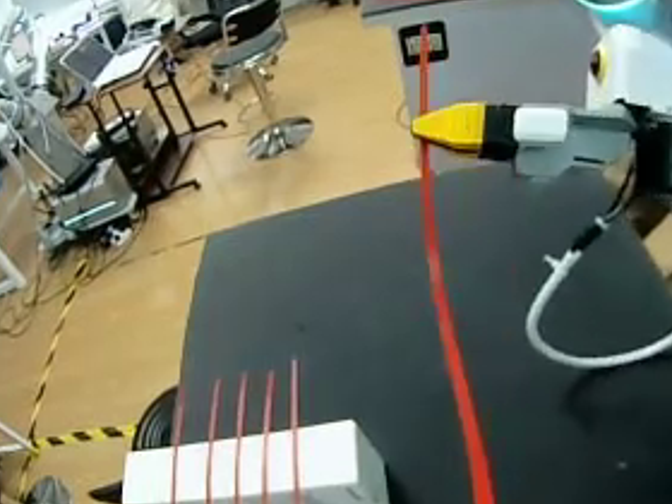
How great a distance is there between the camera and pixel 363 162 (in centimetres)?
238.1

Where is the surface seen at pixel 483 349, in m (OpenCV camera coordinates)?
(0.176, 0.117, 0.585)

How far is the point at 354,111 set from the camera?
2747 mm

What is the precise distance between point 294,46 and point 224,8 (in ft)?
2.986

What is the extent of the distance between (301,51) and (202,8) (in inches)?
60.71

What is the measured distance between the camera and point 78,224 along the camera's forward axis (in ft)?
8.504

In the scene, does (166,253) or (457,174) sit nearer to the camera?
(457,174)

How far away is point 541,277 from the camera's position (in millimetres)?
630

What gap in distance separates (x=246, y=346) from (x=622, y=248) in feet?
1.801

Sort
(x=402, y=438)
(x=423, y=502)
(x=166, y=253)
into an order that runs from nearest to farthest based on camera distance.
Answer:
(x=423, y=502) < (x=402, y=438) < (x=166, y=253)

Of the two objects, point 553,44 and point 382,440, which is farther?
point 553,44

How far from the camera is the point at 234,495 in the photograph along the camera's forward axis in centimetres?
44.2

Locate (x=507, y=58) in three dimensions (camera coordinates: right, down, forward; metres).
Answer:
(0.553, -0.693, 1.624)

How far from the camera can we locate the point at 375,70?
305.0cm

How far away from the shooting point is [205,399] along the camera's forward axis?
671 mm

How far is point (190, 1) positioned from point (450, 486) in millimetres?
4922

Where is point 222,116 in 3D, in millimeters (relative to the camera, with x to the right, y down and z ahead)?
(-785, -880, 3218)

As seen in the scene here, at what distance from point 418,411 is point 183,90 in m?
3.869

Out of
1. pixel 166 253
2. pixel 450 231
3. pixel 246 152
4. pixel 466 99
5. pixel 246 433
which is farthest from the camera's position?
pixel 246 152

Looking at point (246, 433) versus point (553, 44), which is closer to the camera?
point (246, 433)

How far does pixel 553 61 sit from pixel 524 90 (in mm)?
155

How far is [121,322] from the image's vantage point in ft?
7.026

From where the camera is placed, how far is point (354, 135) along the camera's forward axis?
8.447 feet
